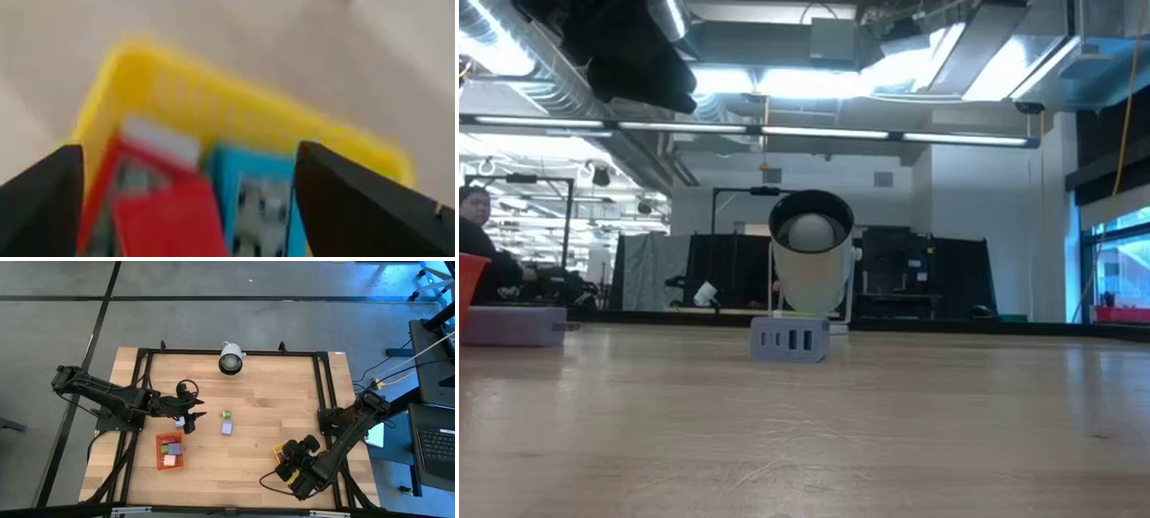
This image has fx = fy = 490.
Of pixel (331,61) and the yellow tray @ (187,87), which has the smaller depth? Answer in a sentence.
It looks like the yellow tray @ (187,87) is nearer.
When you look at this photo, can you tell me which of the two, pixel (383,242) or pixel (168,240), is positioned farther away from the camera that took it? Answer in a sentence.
Pixel (168,240) sits farther back.
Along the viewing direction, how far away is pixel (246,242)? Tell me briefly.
0.192 metres from the camera.
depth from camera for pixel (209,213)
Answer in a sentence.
Pixel (209,213) sits about 0.176 metres away.
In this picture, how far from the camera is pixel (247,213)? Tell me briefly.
0.192 metres, roughly.
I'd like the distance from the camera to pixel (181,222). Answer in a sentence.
The depth is 0.172 metres.
